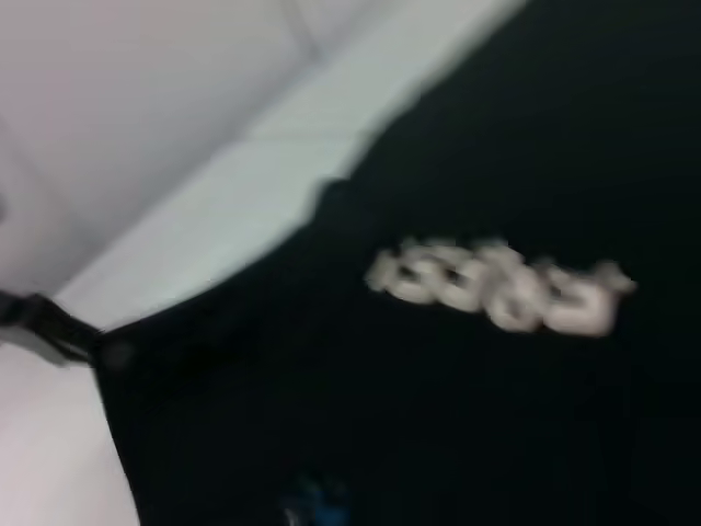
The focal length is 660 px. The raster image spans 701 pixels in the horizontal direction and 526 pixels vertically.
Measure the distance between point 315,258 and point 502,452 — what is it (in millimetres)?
251

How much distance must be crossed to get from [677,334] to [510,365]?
78 millimetres

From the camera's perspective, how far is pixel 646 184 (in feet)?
1.240

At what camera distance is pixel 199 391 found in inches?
18.63

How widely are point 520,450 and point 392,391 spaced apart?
3.60 inches

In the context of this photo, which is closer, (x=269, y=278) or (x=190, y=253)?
(x=269, y=278)

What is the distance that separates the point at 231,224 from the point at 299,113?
0.686 feet

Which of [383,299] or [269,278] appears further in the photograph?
[269,278]

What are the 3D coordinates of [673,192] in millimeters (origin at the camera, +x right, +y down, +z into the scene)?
(170, -39, 362)

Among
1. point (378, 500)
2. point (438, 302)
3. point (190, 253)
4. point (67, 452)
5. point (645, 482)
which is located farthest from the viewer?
point (190, 253)

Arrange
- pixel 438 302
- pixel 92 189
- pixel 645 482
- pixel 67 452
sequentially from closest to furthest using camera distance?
1. pixel 645 482
2. pixel 438 302
3. pixel 67 452
4. pixel 92 189

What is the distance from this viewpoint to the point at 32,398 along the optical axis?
62.5cm

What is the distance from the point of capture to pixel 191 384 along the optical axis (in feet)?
1.595

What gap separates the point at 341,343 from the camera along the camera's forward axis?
1.393 ft

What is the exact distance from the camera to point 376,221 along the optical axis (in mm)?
509

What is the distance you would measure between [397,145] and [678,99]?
23.6cm

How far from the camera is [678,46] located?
470 mm

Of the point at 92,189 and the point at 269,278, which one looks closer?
the point at 269,278

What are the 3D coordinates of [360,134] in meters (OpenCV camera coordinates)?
(0.003, -0.130, 0.660)

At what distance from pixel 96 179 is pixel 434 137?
1.683 ft

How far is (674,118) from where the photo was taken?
410mm

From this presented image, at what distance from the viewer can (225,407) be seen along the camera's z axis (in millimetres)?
445

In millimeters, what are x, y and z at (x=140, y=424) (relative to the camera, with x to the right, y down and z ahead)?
(-157, 116, 483)
